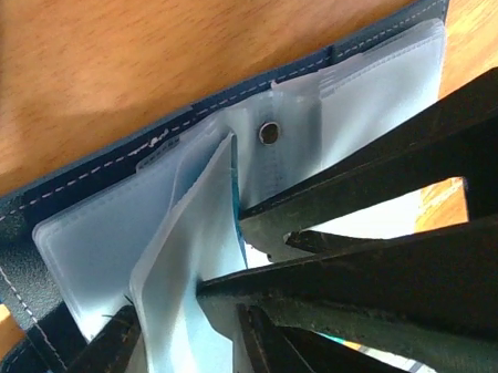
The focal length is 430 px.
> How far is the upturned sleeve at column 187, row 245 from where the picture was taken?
10.8 cm
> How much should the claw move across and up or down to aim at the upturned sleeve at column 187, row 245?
left: 0.1 cm, up: 0.9 cm
